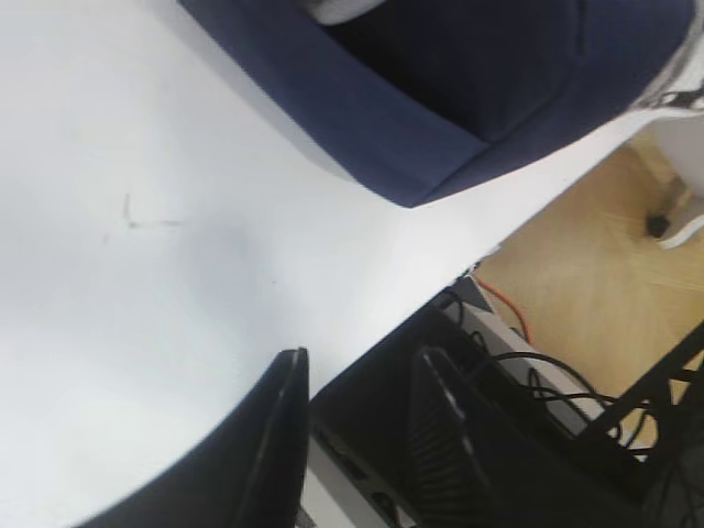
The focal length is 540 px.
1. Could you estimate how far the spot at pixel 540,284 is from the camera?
131.6 centimetres.
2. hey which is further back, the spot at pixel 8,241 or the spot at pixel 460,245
The spot at pixel 460,245.
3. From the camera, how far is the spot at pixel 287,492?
9.0 centimetres.
